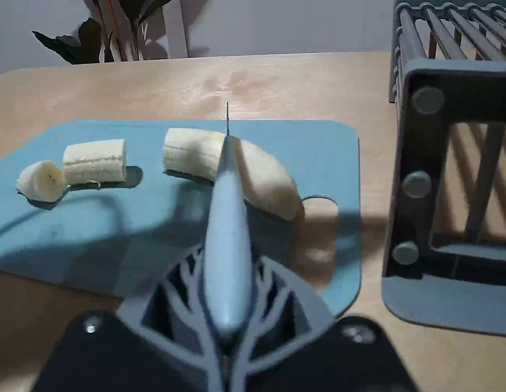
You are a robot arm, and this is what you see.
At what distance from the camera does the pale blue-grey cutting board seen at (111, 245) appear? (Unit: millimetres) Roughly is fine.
191 mm
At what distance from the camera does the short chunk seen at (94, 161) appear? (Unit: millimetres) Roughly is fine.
226 mm
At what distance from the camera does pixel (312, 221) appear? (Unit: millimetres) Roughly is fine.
197 mm
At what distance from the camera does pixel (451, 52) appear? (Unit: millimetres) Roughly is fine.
157 mm
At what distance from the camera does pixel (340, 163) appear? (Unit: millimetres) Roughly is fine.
242 mm
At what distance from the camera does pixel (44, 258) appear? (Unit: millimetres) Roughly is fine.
185 mm
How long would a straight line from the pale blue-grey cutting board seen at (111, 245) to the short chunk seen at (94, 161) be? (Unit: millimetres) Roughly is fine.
64 mm
